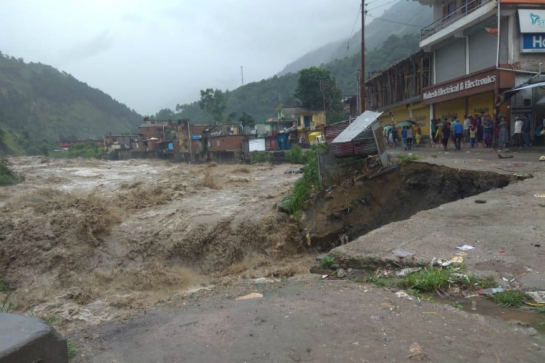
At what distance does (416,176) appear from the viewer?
10188 millimetres

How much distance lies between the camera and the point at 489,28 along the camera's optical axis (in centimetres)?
1722

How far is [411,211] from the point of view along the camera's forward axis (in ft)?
32.2

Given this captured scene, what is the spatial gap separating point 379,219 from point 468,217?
3.54 metres

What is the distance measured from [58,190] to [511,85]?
908 inches

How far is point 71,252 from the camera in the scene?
959 centimetres

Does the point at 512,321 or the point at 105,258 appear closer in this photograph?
the point at 512,321

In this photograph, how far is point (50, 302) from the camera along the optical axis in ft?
24.5

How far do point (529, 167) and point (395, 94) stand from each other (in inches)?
796

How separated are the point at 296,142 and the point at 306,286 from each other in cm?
3193

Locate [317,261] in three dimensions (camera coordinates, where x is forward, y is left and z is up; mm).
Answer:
(5566, -674, -1183)

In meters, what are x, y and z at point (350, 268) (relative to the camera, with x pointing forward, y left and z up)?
(5.11, -1.07, -1.18)

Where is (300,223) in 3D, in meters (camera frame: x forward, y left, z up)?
(9.91, -0.74, -1.10)

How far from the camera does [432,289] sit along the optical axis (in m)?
4.12

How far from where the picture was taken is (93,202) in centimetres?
1336

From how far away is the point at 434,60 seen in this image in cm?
2305

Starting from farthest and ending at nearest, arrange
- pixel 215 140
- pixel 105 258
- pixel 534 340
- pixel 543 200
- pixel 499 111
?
pixel 215 140 > pixel 499 111 > pixel 105 258 > pixel 543 200 > pixel 534 340

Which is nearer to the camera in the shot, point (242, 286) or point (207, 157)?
point (242, 286)

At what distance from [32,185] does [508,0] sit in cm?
2687

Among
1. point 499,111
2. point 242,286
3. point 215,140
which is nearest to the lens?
point 242,286

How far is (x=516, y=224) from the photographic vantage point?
5.71 m

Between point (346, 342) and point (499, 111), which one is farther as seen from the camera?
point (499, 111)

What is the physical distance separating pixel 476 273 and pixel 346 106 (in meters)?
45.3
